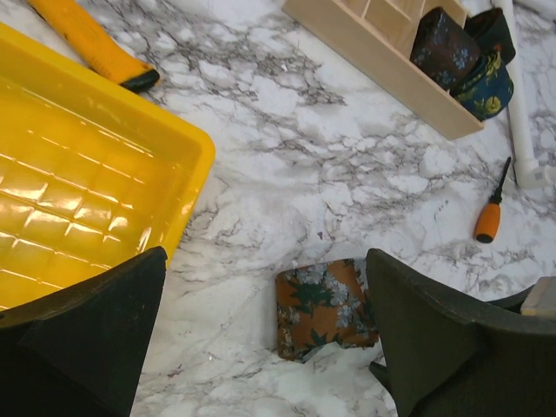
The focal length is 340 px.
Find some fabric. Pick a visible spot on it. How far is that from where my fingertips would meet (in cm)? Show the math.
Where the fingertips would meet: at (265, 255), depth ≈ 14.9 cm
Fabric: at (323, 300), depth ≈ 31.2 cm
Ahead = object depth − fingertip depth = 31.2 − 14.9 = 16.3 cm
Right of the fingertips ≈ 4.6 cm
Down from the fingertips ≈ 6.1 cm
Straight-line distance = √(ahead² + right² + down²) = √(16.3² + 4.6² + 6.1²) = 18.0 cm
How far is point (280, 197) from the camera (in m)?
0.37
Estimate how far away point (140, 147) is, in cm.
30.3
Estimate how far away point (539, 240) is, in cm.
59.0
